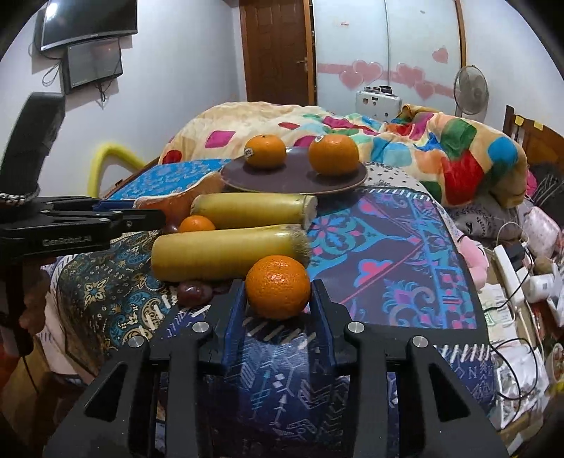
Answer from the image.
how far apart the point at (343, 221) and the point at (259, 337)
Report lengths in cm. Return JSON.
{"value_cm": 13.5}

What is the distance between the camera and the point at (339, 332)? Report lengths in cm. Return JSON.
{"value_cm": 7.1}

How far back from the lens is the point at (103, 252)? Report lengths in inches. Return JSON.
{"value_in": 7.3}

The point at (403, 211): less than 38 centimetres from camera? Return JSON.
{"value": true}

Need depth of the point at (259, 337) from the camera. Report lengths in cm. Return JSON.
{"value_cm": 11.5}

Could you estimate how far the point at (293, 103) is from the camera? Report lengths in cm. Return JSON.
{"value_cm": 229.6}

